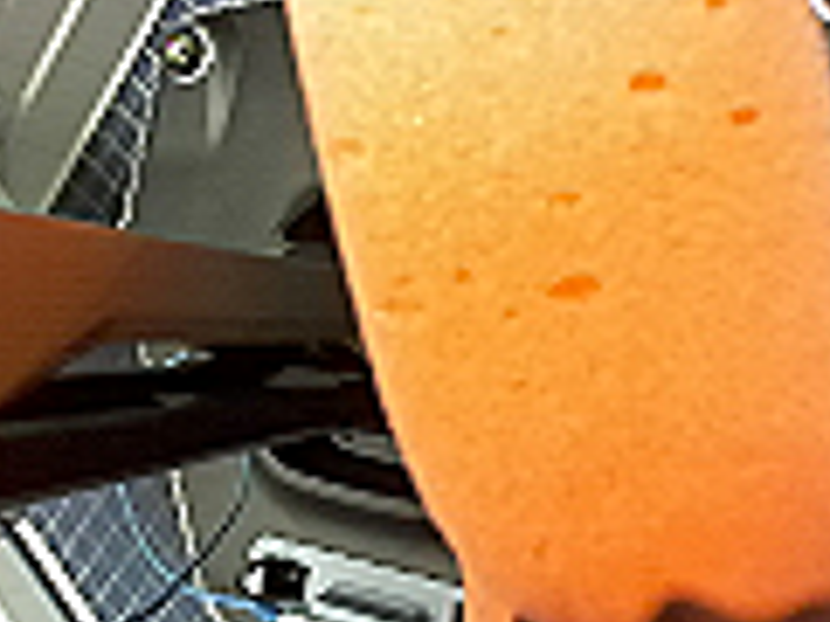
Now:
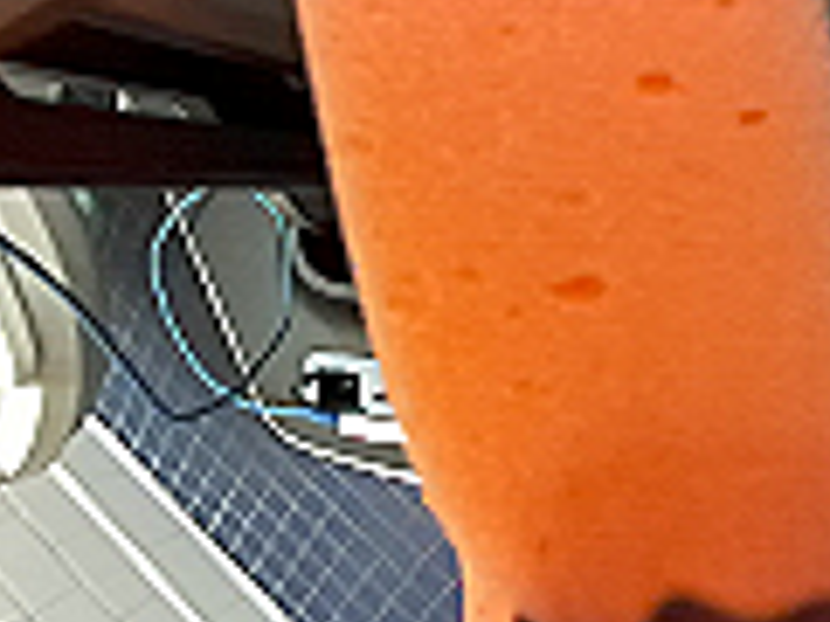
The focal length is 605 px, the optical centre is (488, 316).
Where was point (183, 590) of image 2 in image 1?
out of view
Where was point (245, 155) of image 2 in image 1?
[213, 437]
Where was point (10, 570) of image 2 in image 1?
out of view
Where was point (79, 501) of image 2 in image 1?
out of view
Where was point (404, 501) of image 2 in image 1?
out of view
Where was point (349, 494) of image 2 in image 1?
out of view
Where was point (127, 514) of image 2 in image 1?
out of view
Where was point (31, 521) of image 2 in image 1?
out of view
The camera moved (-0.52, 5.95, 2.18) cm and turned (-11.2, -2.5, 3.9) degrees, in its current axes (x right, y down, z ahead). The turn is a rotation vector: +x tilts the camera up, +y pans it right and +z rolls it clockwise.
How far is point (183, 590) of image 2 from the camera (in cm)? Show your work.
In image 1: out of view, so can't triangulate
Depth by eye ≈ 100.1 cm
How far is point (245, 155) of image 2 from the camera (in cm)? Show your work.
In image 1: (213, 437)
Lens distortion: small
Without the rotation = (213, 437) rotated by (11.2, 2.5, -3.9) degrees = (254, 333)
Shift in y = 333 − 155 = 178 px
Pixels from centre = 333 − 316 = 17 px
Depth = (focal length × move down − pixels from centre × move ahead) / shift = (605 × 5.95 − 17 × 2.18) / 178 = (3599.75 − 37.06) / 178 = 3562.69 / 178 = 20.0 cm
